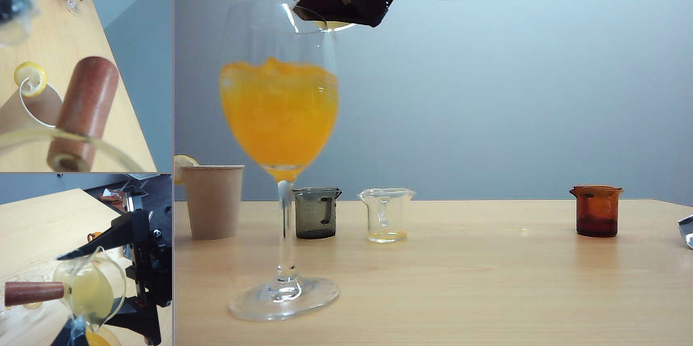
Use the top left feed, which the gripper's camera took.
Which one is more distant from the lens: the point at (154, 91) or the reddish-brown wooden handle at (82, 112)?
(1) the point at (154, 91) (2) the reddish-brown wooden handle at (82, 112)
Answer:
1
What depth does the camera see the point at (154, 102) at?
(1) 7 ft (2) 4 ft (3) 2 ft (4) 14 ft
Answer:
1
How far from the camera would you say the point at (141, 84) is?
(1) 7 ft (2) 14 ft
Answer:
1
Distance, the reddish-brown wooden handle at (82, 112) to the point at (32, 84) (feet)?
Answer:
1 ft
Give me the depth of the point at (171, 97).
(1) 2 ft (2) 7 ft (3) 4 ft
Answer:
2
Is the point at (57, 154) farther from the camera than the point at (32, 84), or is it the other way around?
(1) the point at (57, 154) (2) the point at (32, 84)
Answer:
2
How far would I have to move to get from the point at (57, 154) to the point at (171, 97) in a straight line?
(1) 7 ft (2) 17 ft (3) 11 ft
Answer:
1
